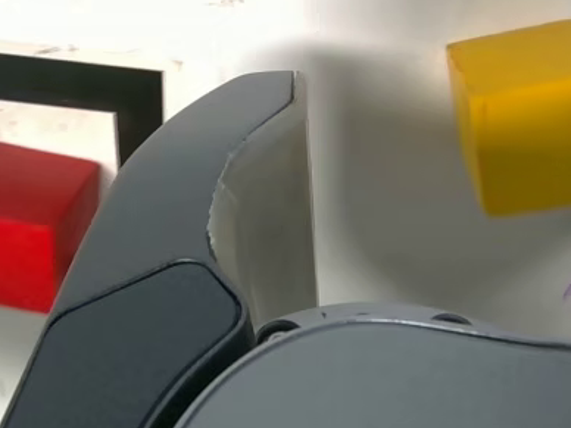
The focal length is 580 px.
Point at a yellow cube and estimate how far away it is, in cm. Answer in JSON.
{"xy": [543, 93], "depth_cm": 14.6}
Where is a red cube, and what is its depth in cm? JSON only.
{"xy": [11, 219], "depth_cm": 18.1}
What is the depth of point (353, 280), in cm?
23.3
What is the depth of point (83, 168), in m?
0.209
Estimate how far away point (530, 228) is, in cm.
21.5
